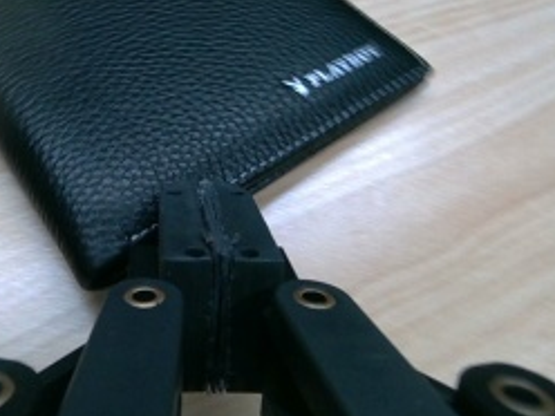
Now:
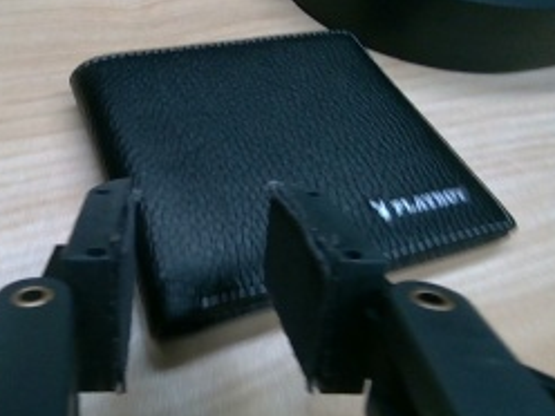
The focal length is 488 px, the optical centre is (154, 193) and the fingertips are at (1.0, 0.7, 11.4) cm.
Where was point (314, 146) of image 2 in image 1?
[212, 37]
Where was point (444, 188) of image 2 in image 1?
[355, 49]
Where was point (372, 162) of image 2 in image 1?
[278, 39]
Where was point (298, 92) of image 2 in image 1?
out of view
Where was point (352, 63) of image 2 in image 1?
out of view
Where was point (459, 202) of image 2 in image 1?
[373, 58]
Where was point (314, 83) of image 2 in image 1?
out of view
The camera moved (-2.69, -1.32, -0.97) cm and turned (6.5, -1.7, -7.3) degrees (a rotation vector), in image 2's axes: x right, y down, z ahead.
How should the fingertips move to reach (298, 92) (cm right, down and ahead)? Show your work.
Same point in image 1: out of view, so can't triangulate
Depth: about 16.6 cm
Right of the camera = (x - centre x) * depth / focal length = (298 - 154) * 16.6 / 488 = 4.9 cm
Down from the camera = (y - centre y) * depth / focal length = (92 - 193) * 16.6 / 488 = -3.4 cm
From the fingertips = (right, down, depth) - fingertips = (4.9, -3.4, 16.6) - (1.0, 0.7, 11.4) = (3.9, -4.1, 5.2) cm
Between the fingers? no
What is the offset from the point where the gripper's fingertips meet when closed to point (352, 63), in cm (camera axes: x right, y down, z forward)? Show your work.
Same point in image 1: out of view, so can't triangulate
Depth: about 17.9 cm
Right of the camera = (x - centre x) * depth / focal length = (352 - 154) * 17.9 / 488 = 7.3 cm
Down from the camera = (y - centre y) * depth / focal length = (63 - 193) * 17.9 / 488 = -4.8 cm
From the fingertips = (right, down, depth) - fingertips = (7.3, -4.8, 17.9) - (1.0, 0.7, 11.4) = (6.3, -5.5, 6.5) cm
Between the fingers? no
